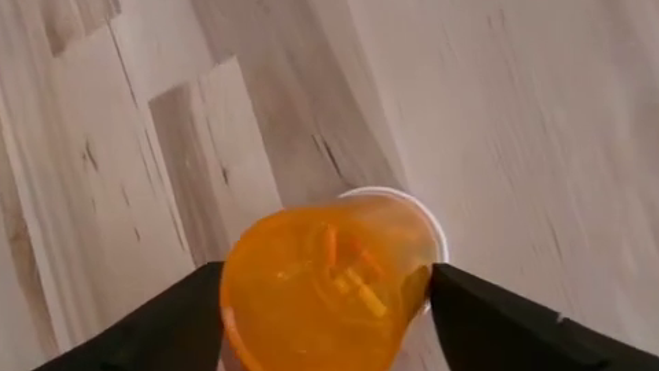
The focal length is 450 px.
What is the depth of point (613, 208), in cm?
12.1
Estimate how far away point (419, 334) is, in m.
0.143
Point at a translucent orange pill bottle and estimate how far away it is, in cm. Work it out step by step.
Position in the image: (328, 264)
Endpoints: (241, 237), (405, 327)
Span in pixels = sqrt((405 - 241)**2 + (327 - 237)**2) = 187 px
Actual span ~ 3.7 cm
Distance from the camera = focal length * actual span / span in pixels = 450 * 3.7 / 187 = 8.9 cm
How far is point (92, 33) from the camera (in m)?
0.192
